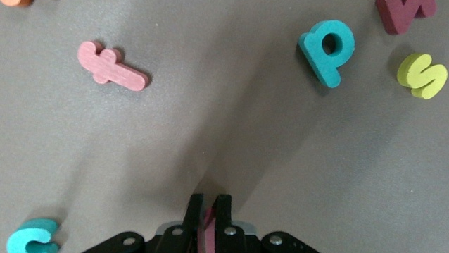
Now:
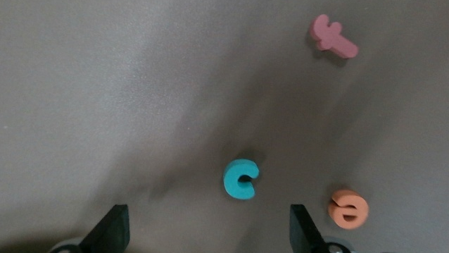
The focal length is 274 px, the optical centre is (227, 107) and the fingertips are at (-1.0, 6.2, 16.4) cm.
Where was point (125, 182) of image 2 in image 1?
out of view
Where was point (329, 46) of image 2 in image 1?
[105, 79]
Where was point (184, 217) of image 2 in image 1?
out of view
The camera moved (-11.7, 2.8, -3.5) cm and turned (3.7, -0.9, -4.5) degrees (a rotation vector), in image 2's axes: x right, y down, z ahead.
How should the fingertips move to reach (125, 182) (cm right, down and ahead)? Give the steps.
Match in image 1: out of view, so can't triangulate
Depth ≈ 17.5 cm
Right of the camera = (x − centre x) × depth ÷ focal length = (125 − 227) × 17.5 ÷ 274 = -6.5 cm
Down from the camera = (y − centre y) × depth ÷ focal length = (182 − 107) × 17.5 ÷ 274 = 4.8 cm
Offset = (right, down, depth) − fingertips = (-6.5, 4.8, 17.5) − (-1.0, 6.2, 16.4) = (-5.5, -1.4, 1.1) cm
Would the fingertips close on that exact spot? no
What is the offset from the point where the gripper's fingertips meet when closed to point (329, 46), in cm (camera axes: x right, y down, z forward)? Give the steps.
Match in image 1: (105, 79)
Lens distortion: small
Corrected for the turn = (105, 79) rotated by (-3.7, 0.9, 4.5) degrees = (113, 88)
Shift in x = 113 − 329 = -216 px
Pixels from centre = 113 − 227 = -114 px
Depth = (focal length × move right − pixels from centre × move ahead) ÷ shift = (274 × (-11.7) − (-114) × (-3.5)) ÷ (-216) = (-3205.8 − 399) ÷ (-216) = -3604.8 ÷ (-216) = 16.7 cm
Right of the camera = (x − centre x) × depth ÷ focal length = (329 − 227) × 16.7 ÷ 274 = 6.2 cm
Down from the camera = (y − centre y) × depth ÷ focal length = (46 − 107) × 16.7 ÷ 274 = -3.7 cm
Offset = (right, down, depth) − fingertips = (6.2, -3.7, 16.7) − (-1.0, 6.2, 16.4) = (7.2, -9.9, 0.3) cm
Would the fingertips close on that exact spot? no
